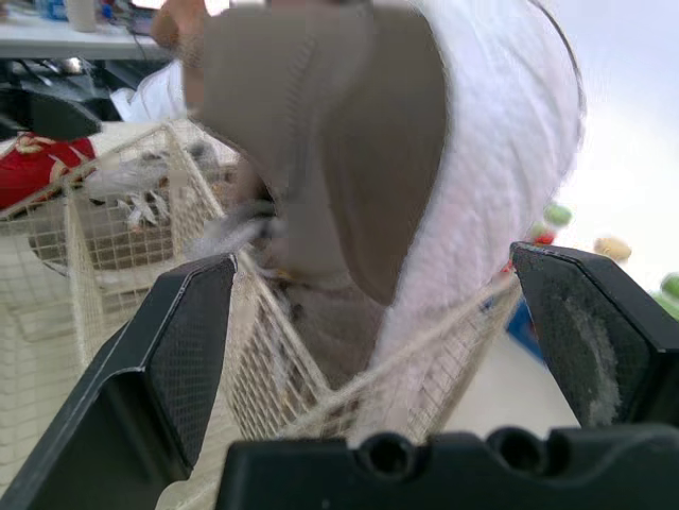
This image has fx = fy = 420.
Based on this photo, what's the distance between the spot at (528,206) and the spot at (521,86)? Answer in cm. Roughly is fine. ~4 centimeters
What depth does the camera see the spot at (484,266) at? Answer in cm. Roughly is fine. Depth: 14 centimeters.
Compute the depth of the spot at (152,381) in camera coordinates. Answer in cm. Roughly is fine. Around 6 centimeters.
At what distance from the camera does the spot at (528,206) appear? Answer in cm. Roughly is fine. Depth: 13 centimeters.
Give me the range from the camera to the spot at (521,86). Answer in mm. Roughly 113 millimeters.
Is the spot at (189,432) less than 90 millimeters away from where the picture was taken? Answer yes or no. Yes.
